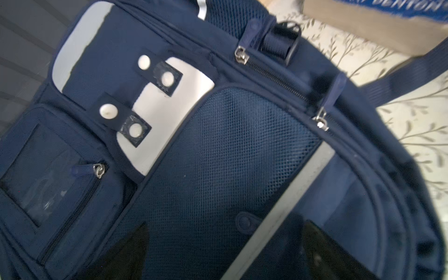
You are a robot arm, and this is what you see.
To bring the tool in line with the navy fabric backpack located at (198, 155), nudge it left.
The fingertips would draw even with the navy fabric backpack located at (198, 155) after a forward move of 0.051 m.
